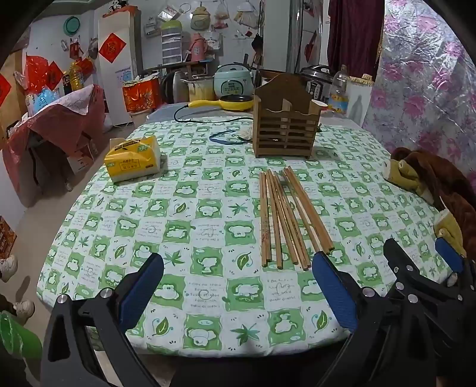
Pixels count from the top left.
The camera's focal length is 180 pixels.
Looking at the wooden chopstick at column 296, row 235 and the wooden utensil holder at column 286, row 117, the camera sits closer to the wooden chopstick.
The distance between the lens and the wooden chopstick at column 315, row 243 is 251 millimetres.
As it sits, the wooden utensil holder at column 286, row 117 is 173 millimetres tall.
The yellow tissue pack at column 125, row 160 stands 77 millimetres high.
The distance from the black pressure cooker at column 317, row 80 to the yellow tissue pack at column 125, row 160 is 1011 millimetres.
